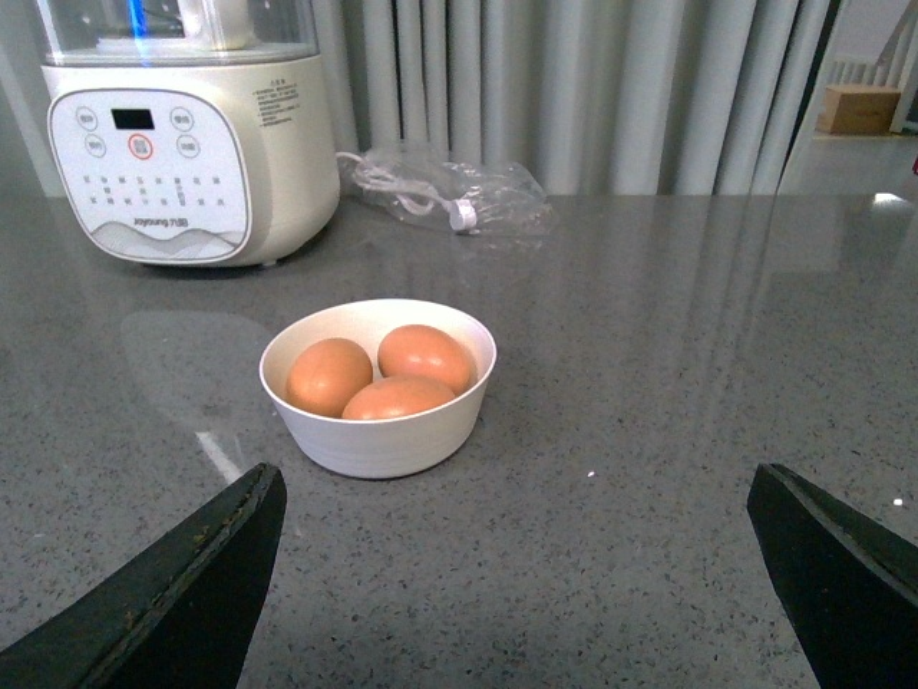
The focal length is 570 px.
lateral correction for the white bowl located at (390, 448) - 1.5 in to the left.
measured fingertip distance to the egg located at (412, 350) - 8.0 in.
the white bowl located at (390, 448) depth - 10.0 in.
